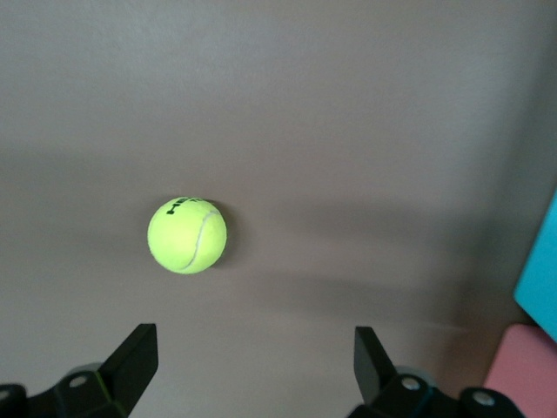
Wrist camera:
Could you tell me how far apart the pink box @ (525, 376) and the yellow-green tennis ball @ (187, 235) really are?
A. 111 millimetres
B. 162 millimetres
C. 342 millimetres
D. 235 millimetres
C.
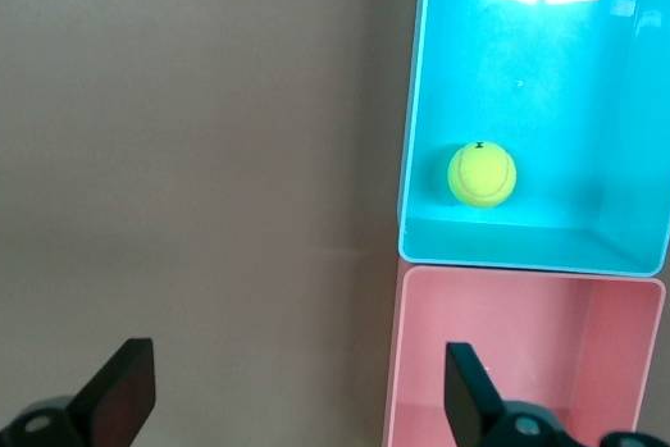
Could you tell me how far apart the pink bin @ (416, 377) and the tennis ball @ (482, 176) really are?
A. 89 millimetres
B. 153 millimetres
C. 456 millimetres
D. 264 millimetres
D.
